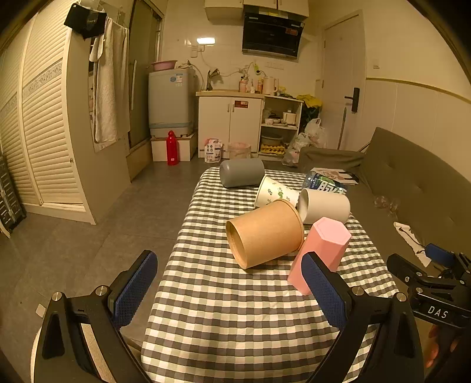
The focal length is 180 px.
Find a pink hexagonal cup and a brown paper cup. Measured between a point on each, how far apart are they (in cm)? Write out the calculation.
Pink hexagonal cup: pixel (327, 238), depth ≈ 17.5 cm
Brown paper cup: pixel (270, 232), depth ≈ 22.0 cm
Gap across the image ≈ 5.7 cm
Depth gap = 22.0 − 17.5 = 4.5 cm
Total distance = √(gap across the image² + depth gap²) = √(5.7² + 4.5²) = 7.3 cm
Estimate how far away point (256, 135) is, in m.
1.965
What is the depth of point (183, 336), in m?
0.158
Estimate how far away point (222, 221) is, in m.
0.343
